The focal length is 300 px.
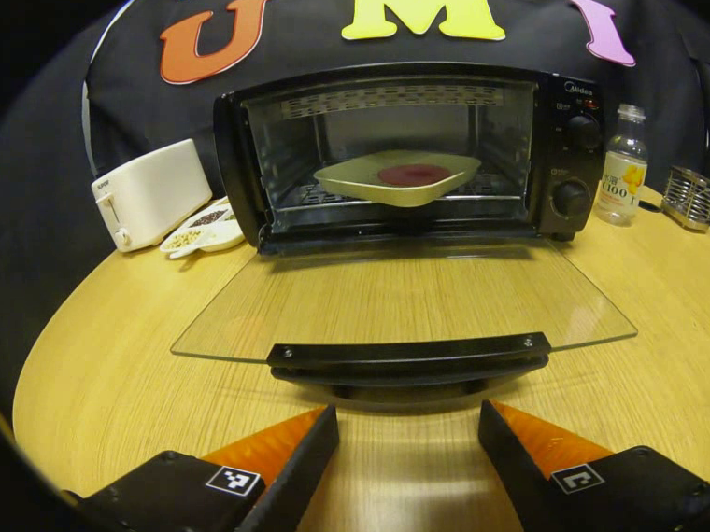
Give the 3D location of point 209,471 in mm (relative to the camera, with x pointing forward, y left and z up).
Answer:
(67, 53, -74)

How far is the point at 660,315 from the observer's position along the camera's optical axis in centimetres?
13.5

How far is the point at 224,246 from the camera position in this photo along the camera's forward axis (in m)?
0.318

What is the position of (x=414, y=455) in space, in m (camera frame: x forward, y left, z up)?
(0.112, -0.023, -0.102)

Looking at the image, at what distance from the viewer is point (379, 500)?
0.308 ft

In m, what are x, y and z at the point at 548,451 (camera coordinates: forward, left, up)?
(0.071, -0.067, -0.077)

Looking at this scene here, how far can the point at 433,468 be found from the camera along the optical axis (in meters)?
0.104

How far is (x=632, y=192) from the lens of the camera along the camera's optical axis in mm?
218

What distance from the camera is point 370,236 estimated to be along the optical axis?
9.68 inches

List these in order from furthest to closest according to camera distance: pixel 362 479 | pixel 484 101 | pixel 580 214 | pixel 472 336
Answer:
pixel 484 101, pixel 580 214, pixel 472 336, pixel 362 479

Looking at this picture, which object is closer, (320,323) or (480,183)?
(320,323)

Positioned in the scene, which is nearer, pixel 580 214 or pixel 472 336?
pixel 472 336

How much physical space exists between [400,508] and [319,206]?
9.70 inches

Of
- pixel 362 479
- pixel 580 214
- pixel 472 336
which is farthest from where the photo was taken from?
pixel 580 214

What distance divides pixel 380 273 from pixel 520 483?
0.196 meters

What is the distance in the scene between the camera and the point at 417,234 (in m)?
0.236

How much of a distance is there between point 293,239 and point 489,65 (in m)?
0.225

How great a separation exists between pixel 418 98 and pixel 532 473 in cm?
31.7

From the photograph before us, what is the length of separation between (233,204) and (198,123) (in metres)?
0.418

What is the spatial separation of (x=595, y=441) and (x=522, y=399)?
5.2 cm

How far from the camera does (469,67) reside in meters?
0.156

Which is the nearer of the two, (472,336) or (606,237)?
(472,336)

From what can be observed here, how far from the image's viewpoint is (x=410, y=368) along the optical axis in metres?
0.117
